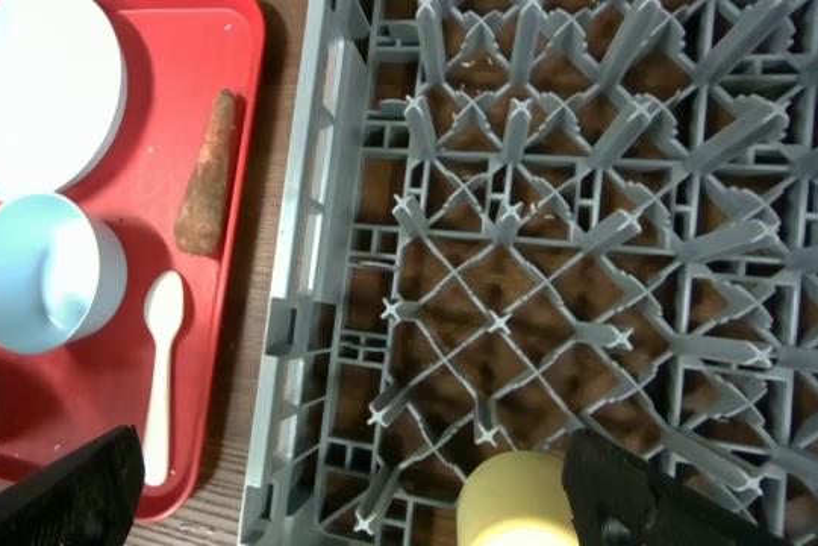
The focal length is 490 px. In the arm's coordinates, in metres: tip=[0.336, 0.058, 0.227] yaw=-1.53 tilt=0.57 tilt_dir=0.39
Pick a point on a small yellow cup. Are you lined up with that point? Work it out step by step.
Small yellow cup: at (515, 507)
Where the gripper would land: (427, 364)
Offset right in the picture ≈ 0.042 m
Offset up in the picture ≈ -0.051 m
Picture right, in the arm's axes = (cos(yaw), sin(yaw)) = (cos(-1.53), sin(-1.53)) = (0.041, -0.999)
Picture up, in the arm's axes = (-sin(yaw), cos(yaw)) = (0.999, 0.041)
Move = offset right × picture right + offset up × picture up = 0.042 × (0.041, -0.999) + (-0.051) × (0.999, 0.041) = (-0.049, -0.044) m
New position = tip + move = (0.336, 0.058) + (-0.049, -0.044) = (0.287, 0.014) m
Distance to move = √((-0.049)² + (-0.044)²) = 0.066 m
Lined up (within 0.02 m)? 0.066 ≥ 0.02, so no
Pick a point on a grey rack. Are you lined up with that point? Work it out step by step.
Grey rack: at (314, 229)
Where the gripper would land: (427, 364)
Offset right in the picture ≈ -0.062 m
Offset up in the picture ≈ 0.078 m
Picture right, in the arm's axes = (cos(yaw), sin(yaw)) = (cos(-1.53), sin(-1.53)) = (0.041, -0.999)
Picture up, in the arm's axes = (-sin(yaw), cos(yaw)) = (0.999, 0.041)
Move = offset right × picture right + offset up × picture up = -0.062 × (0.041, -0.999) + 0.078 × (0.999, 0.041) = (0.075, 0.065) m
New position = tip + move = (0.336, 0.058) + (0.075, 0.065) = (0.411, 0.123) m
Distance to move = √(0.075² + 0.065²) = 0.099 m
Lined up (within 0.02 m)? 0.099 ≥ 0.02, so no
